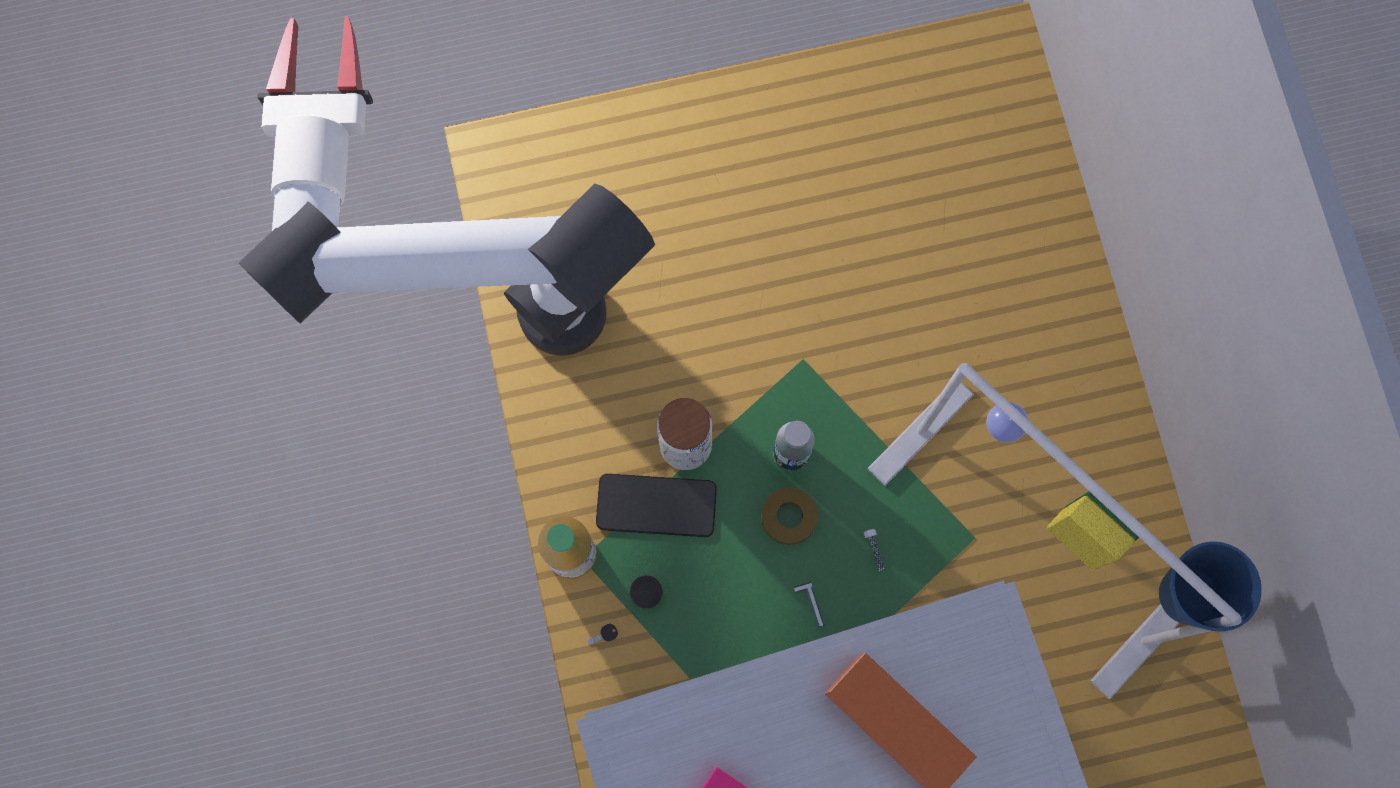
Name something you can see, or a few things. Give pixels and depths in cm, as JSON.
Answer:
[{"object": "block", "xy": [900, 724], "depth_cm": 121.3}]

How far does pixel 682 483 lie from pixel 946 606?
64.8 cm

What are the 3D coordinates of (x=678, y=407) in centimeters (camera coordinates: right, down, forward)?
(-2.5, 1.6, 177.7)

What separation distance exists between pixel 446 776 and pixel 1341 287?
1860 millimetres

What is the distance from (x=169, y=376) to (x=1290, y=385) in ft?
6.836

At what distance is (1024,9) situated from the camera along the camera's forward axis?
2.038m

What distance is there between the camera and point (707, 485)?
188.7cm

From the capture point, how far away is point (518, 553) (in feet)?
9.208

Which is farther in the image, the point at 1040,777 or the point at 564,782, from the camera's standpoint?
the point at 564,782

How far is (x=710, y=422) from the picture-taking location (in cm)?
179.2

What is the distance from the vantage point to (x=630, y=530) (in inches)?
73.85

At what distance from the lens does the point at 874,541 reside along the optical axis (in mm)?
1871

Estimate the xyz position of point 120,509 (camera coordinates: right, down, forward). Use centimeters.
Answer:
(-105.9, 21.1, 282.7)

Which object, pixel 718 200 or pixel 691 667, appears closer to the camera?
pixel 691 667

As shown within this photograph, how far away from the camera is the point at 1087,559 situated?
1638mm

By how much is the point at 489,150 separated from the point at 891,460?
0.651 meters

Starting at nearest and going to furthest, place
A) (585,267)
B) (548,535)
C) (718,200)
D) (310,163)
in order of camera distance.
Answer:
(585,267), (310,163), (548,535), (718,200)

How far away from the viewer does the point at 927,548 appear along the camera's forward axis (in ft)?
6.160
